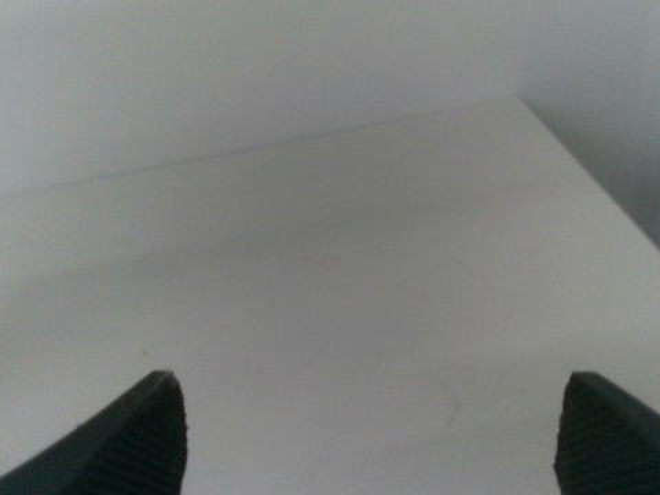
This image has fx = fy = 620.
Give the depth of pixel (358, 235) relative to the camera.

0.468 m.

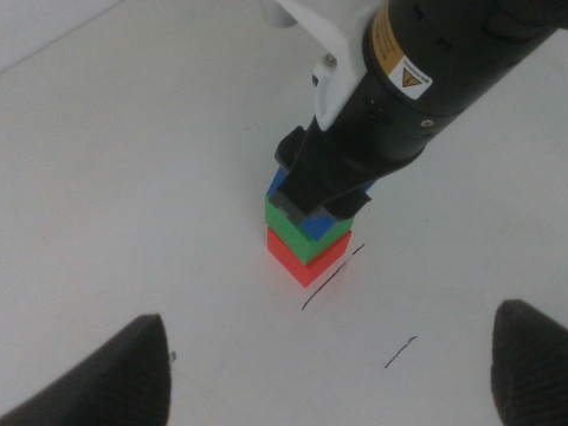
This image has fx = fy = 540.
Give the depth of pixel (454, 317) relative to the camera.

0.467 m.

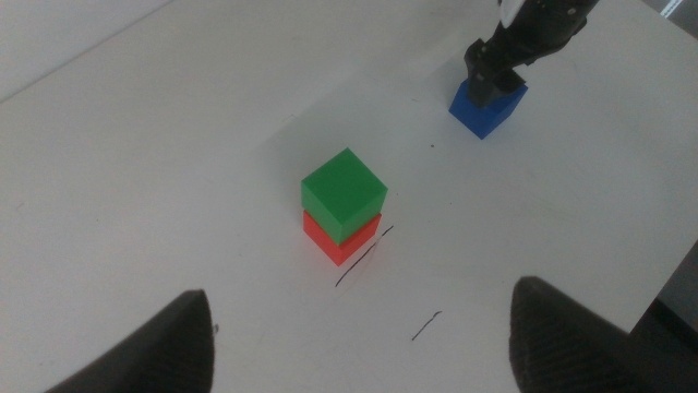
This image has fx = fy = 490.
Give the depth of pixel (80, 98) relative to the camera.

0.556 m.

